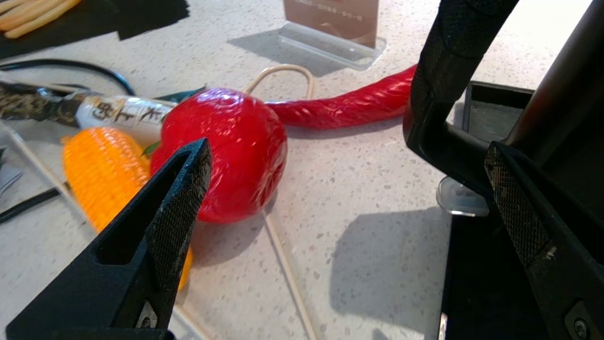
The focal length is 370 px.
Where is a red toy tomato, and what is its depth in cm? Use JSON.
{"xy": [227, 151], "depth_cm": 18.8}
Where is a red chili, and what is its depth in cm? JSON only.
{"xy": [347, 106], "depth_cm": 27.2}
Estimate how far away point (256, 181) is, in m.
0.198
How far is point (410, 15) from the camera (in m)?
0.385
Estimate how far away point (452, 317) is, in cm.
19.7
